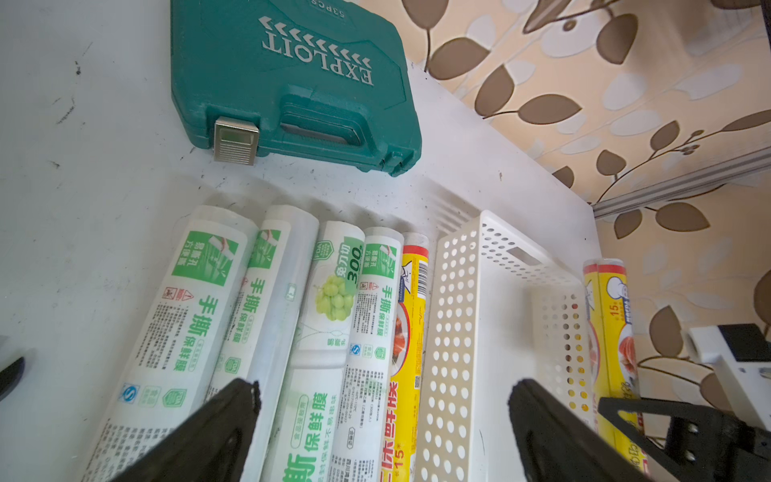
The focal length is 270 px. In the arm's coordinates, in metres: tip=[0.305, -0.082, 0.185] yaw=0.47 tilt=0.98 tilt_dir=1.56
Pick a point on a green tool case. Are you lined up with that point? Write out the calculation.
Green tool case: pixel (290, 81)
Spot straight below the gripper: (280, 369)
Gap right in the image ≈ -0.028 m (measured in the arm's xy plane; from this camera angle, the point appears right of the landing spot)
Gap up in the image ≈ 0.228 m
Image right, in the arm's axes = (cos(yaw), sin(yaw)) = (cos(0.47), sin(0.47)) = (0.892, 0.453)
Image up, in the arm's axes = (-sin(yaw), cos(yaw)) = (-0.453, 0.892)
Move = gap right * image right + gap up * image up = -0.028 * (0.892, 0.453) + 0.228 * (-0.453, 0.892) = (-0.128, 0.191) m
Goal = tip + move = (0.305, -0.082) + (-0.128, 0.191) = (0.177, 0.109) m
Length of the move = sqrt((-0.128)^2 + 0.191^2) = 0.230 m
Lined up (within 0.02 m)? 0.230 >= 0.02, so no
